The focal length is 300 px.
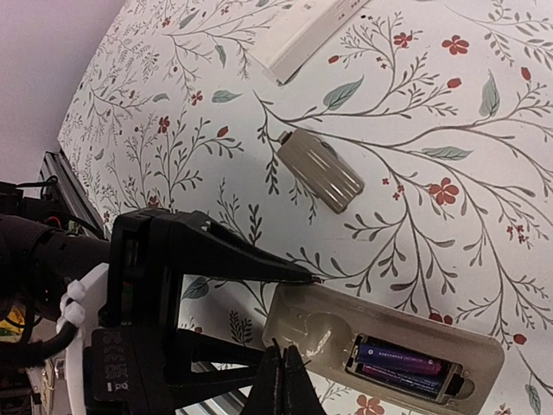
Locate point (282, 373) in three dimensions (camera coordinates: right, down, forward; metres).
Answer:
(0.002, 0.048, 0.076)

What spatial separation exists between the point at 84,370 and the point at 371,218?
150 millimetres

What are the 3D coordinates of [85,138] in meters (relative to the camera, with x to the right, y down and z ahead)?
(-0.284, -0.099, 0.367)

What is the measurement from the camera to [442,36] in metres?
0.148

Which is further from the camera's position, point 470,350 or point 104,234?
point 104,234

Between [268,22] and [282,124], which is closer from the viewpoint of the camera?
[282,124]

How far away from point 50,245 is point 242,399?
0.550 feet

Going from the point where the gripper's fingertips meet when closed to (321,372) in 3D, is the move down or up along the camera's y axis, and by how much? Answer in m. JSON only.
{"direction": "down", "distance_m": 0.038}

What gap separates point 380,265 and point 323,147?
7.7 cm

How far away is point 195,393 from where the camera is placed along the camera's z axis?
13.1 centimetres

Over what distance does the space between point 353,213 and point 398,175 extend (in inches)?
1.34

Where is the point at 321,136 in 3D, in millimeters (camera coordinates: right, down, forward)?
(28, -44, 181)

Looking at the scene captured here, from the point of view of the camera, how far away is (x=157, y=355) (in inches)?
2.93

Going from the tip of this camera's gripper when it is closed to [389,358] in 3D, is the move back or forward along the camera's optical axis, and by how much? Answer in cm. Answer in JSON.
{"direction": "forward", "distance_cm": 2.8}

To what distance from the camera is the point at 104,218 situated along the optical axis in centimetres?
30.0

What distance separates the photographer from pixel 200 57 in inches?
10.09

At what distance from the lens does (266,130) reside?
8.01 inches

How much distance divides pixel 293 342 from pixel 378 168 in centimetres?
10.8

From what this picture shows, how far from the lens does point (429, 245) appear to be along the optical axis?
0.463 ft

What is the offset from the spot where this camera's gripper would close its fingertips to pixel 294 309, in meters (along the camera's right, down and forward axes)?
(0.008, 0.005, 0.063)

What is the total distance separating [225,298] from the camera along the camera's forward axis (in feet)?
0.659

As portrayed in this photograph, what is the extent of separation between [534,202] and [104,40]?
62.9cm

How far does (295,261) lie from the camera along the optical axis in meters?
0.179

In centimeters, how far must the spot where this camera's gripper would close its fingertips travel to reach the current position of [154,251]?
6.9

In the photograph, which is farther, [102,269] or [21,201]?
[21,201]

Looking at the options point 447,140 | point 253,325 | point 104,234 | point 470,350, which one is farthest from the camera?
point 104,234

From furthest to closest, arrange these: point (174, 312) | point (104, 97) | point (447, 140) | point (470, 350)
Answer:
1. point (104, 97)
2. point (174, 312)
3. point (447, 140)
4. point (470, 350)
